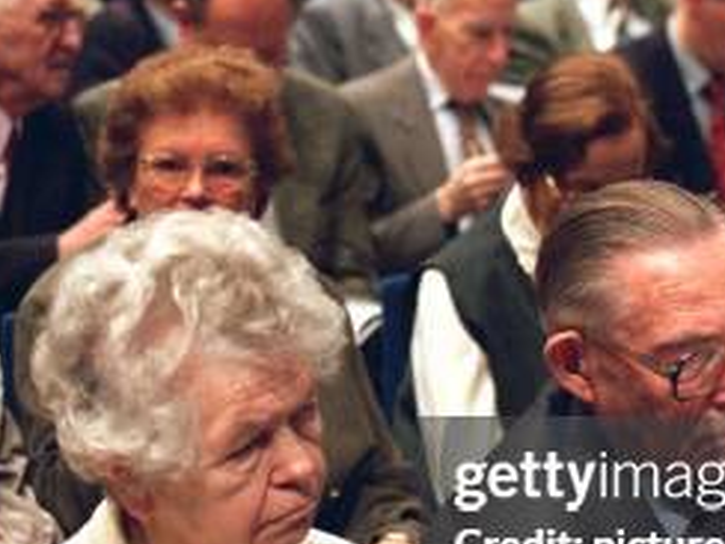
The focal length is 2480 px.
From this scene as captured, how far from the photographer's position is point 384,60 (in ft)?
19.9

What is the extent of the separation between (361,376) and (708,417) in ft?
3.23

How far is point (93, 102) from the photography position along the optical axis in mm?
4425

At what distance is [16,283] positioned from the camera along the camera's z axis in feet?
12.9

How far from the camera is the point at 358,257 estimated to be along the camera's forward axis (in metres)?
4.32

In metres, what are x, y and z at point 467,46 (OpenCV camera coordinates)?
(0.21, -0.44, 4.87)

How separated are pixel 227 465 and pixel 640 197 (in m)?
0.51

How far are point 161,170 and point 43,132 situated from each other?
1078 millimetres

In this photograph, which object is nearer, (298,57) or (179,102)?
(179,102)

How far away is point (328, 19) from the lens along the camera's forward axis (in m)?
6.11

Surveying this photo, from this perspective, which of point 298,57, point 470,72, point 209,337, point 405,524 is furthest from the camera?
point 298,57

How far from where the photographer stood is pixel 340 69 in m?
6.05

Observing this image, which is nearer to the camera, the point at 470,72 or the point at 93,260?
the point at 93,260

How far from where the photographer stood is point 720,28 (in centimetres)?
500

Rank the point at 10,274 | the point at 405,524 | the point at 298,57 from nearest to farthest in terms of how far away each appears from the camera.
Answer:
the point at 405,524 → the point at 10,274 → the point at 298,57

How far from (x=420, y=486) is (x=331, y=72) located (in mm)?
2954

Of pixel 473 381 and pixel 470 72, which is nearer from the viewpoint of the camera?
pixel 473 381

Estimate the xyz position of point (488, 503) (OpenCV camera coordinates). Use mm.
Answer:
(115, 212, 2276)

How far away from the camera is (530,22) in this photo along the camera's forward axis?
596 centimetres

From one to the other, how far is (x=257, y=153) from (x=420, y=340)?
34 cm

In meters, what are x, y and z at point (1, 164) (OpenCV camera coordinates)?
(-0.64, -0.19, 4.37)

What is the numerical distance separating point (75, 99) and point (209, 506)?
255cm

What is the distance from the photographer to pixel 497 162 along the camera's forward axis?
167 inches
